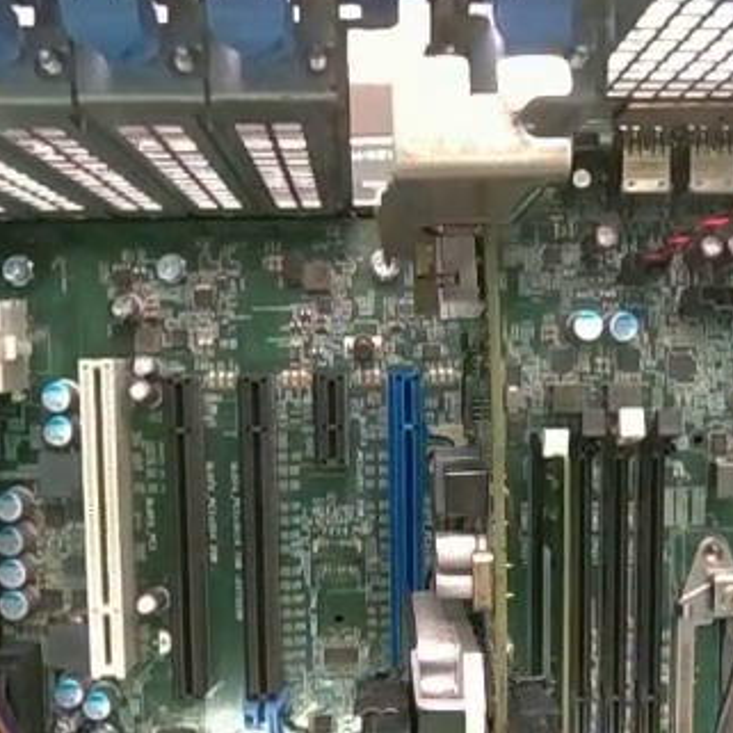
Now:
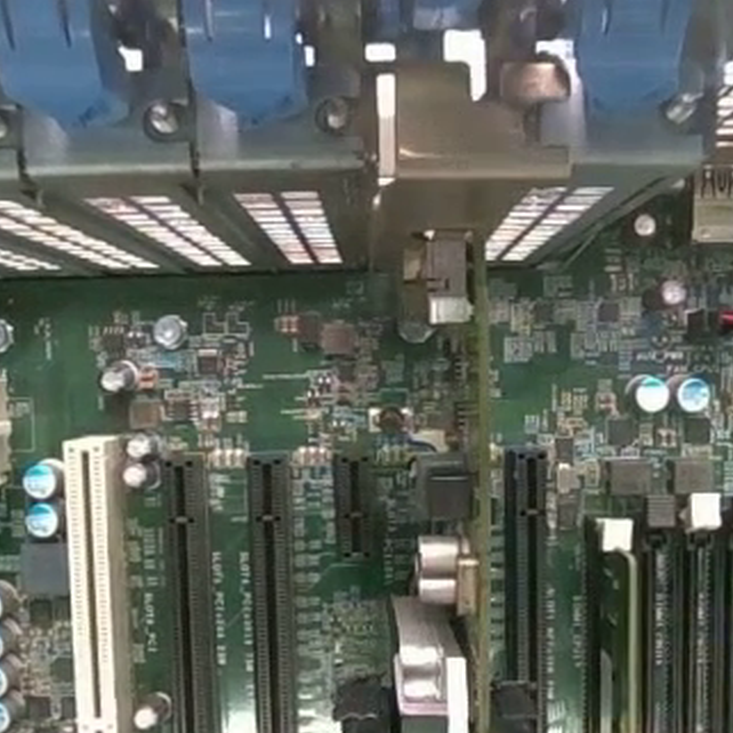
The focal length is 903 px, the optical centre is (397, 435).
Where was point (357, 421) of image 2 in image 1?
[333, 348]
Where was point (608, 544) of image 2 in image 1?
[549, 451]
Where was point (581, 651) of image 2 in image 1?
[528, 552]
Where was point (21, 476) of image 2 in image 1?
[39, 393]
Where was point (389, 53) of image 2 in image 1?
[356, 12]
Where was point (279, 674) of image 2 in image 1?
[265, 570]
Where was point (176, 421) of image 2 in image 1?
[175, 347]
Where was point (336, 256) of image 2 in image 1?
[316, 199]
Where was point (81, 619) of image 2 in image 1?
[92, 516]
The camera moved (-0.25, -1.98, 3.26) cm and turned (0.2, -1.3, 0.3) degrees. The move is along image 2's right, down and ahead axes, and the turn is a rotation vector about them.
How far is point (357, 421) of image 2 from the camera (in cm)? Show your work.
In image 1: (333, 348)
Lens distortion: small
Corrected for the turn = (333, 348) rotated by (-0.2, 1.3, -0.3) degrees = (353, 352)
Shift in y = 352 - 421 = -69 px
Pixels from centre = 352 - 435 = -83 px
Depth = (focal length · move down - pixels from centre · move ahead) / shift = (903 · (-1.98) - (-83) · 3.26) / (-69) = (-1787.94 - (-270.58)) / (-69) = -1517.36 / (-69) = 22.0 cm
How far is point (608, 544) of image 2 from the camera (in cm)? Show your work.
In image 1: (549, 451)
Lens distortion: small
Corrected for the turn = (549, 451) rotated by (-0.2, 1.3, -0.3) degrees = (570, 453)
Shift in y = 453 - 544 = -91 px
Pixels from centre = 453 - 435 = 18 px
Depth = (focal length · move down - pixels from centre · move ahead) / shift = (903 · (-1.98) - 18 · 3.26) / (-91) = (-1787.94 - 58.68) / (-91) = -1846.62 / (-91) = 20.3 cm
